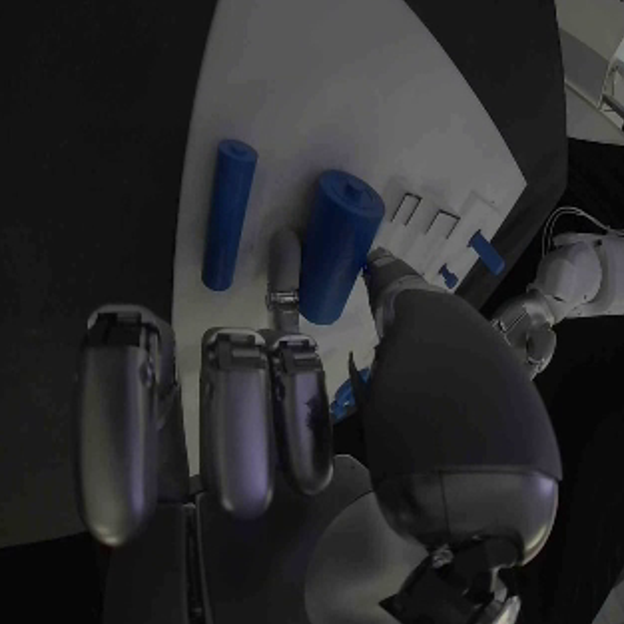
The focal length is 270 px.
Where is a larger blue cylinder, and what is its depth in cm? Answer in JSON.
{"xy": [347, 214], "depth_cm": 10.6}
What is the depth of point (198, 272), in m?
0.116
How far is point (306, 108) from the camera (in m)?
0.097
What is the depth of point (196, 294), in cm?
12.2
